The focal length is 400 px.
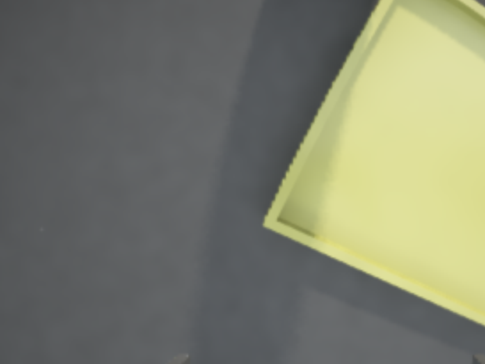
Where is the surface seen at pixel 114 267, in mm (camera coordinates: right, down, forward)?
(-78, 47, 230)

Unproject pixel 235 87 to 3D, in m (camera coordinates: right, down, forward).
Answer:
(-0.005, -0.048, 0.205)

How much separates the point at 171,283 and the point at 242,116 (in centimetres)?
10.2

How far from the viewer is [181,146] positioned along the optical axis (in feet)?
0.70

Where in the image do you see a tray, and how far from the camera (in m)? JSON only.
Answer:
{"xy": [464, 150], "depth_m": 0.193}

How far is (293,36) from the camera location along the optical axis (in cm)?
19.7

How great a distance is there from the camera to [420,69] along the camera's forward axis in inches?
7.45

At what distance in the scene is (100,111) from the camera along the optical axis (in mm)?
215

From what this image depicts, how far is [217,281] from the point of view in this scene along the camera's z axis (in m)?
0.22

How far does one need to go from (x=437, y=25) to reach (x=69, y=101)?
0.20m

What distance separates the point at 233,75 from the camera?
0.20 meters

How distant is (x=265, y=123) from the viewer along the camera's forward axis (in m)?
0.21

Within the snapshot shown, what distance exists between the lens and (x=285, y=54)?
199 millimetres
